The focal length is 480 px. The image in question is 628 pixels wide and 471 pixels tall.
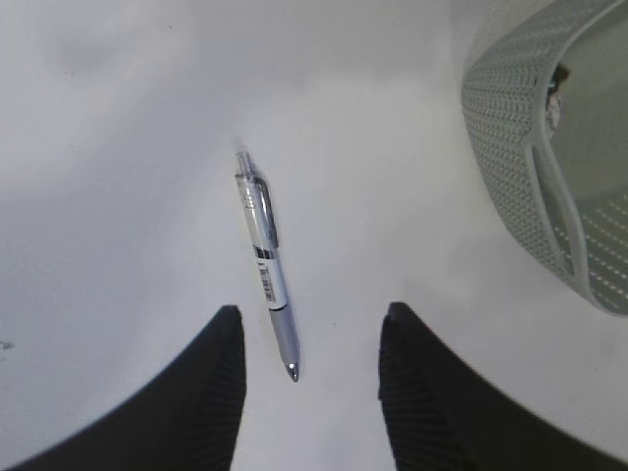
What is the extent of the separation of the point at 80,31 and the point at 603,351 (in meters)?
0.41

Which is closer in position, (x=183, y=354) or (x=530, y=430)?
(x=530, y=430)

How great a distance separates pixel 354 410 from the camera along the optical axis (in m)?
0.33

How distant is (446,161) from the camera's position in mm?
296

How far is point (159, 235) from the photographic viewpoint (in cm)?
27.0

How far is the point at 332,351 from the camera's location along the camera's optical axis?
315 millimetres

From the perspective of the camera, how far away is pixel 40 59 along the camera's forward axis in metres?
0.23

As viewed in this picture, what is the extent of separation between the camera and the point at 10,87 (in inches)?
9.24

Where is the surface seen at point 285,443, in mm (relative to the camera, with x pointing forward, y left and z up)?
(327, 21, -153)

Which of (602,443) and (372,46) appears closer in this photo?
(372,46)

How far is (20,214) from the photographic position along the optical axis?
25.2 cm

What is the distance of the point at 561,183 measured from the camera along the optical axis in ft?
0.65

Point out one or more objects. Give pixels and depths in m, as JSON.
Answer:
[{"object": "small scrap", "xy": [553, 117], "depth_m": 0.288}, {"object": "pen", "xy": [267, 260], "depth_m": 0.278}]

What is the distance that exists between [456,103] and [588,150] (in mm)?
100

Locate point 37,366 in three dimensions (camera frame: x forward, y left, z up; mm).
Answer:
(276, 158, -85)

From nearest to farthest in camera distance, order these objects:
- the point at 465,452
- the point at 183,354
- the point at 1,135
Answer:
the point at 465,452, the point at 183,354, the point at 1,135

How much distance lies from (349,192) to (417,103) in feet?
0.21

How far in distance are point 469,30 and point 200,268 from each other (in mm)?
206
